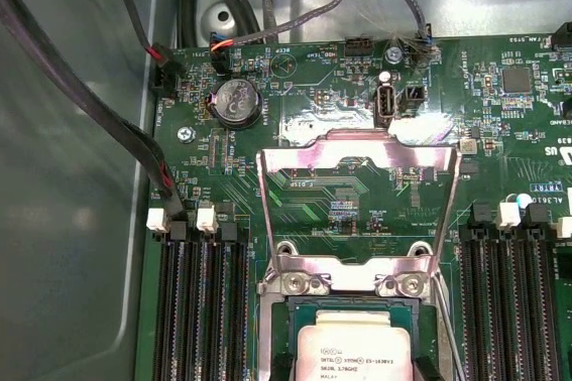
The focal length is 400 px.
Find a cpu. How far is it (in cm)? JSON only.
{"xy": [356, 366], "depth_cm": 14.9}
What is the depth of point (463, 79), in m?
0.175
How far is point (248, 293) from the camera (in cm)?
16.5
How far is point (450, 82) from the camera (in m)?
0.175
